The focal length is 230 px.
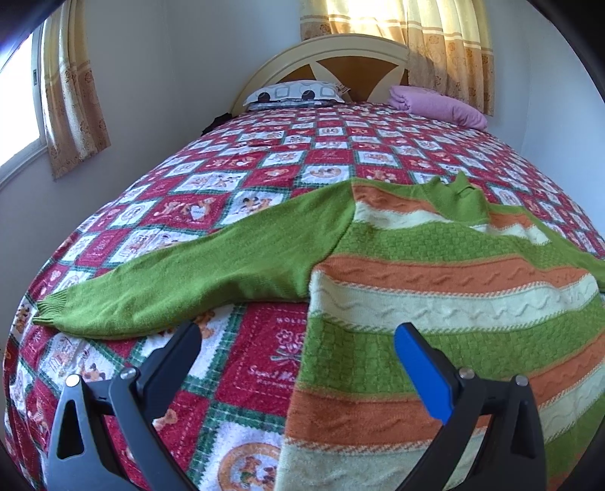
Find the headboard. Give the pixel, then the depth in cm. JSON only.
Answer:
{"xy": [340, 60], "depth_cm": 111.7}

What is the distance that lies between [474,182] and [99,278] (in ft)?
2.062

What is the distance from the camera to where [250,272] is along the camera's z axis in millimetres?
190

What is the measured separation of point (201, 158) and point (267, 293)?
0.496m

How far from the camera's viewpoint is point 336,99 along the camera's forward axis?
102.3cm

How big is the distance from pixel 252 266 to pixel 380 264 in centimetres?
11.6

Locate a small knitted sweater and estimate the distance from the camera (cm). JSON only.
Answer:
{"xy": [435, 287], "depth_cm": 17.2}

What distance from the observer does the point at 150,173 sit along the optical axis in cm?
54.1

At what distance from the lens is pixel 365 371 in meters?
0.132

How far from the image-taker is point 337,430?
104mm

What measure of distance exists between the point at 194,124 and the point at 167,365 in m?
2.037

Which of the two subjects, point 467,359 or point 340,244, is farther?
point 340,244

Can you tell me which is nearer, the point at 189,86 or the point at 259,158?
the point at 259,158

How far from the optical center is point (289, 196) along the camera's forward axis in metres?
0.316

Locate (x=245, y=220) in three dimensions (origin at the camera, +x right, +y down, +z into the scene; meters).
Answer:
(-0.059, -0.044, 0.270)

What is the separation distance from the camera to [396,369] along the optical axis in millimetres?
129

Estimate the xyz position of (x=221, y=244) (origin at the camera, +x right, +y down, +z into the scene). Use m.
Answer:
(-0.081, -0.014, 0.245)

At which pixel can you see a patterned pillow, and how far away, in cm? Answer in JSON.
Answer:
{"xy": [295, 93], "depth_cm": 107.6}

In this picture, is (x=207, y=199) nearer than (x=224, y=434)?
No

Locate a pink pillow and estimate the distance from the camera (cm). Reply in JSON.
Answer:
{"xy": [439, 106], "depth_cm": 83.4}

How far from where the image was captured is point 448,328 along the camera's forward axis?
0.470 ft
